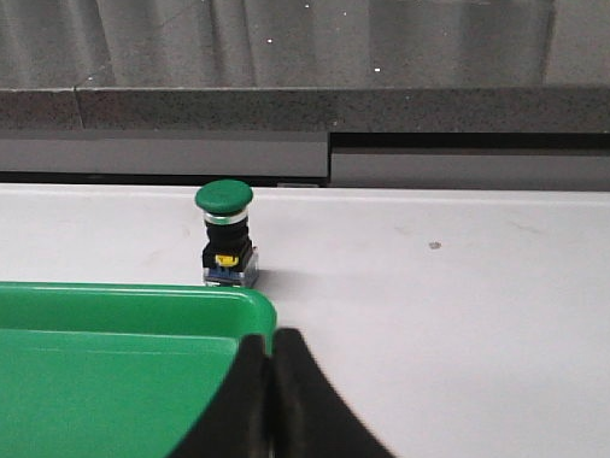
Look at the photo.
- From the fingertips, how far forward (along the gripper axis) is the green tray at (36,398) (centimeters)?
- Roughly 18.4 centimeters
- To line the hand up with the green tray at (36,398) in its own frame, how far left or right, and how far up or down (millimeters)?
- Left: 135 millimeters / down: 147 millimeters
